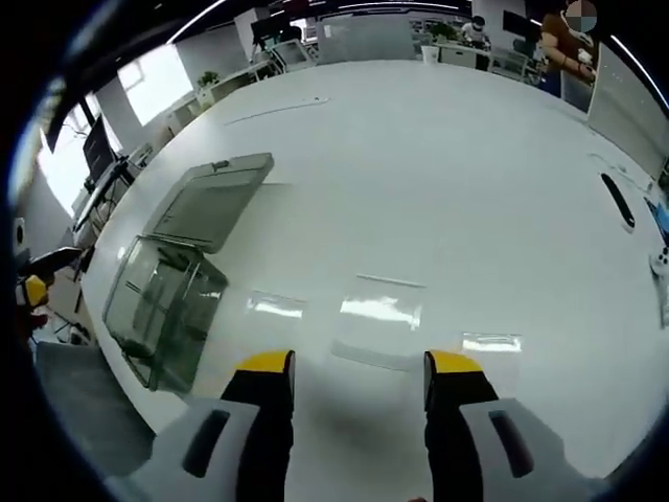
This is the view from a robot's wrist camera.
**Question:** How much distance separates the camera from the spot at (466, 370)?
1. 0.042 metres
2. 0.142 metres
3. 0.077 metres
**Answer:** 3

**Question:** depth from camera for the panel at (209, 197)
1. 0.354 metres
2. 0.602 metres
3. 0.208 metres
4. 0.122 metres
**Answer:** 3

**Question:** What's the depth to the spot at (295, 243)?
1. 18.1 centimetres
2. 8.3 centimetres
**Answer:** 1

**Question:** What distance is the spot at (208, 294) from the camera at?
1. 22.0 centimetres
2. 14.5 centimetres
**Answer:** 2

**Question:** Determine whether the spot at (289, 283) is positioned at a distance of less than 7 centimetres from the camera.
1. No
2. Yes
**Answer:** 1

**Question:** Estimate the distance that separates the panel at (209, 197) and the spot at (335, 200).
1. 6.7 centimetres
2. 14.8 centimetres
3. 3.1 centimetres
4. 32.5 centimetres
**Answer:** 2

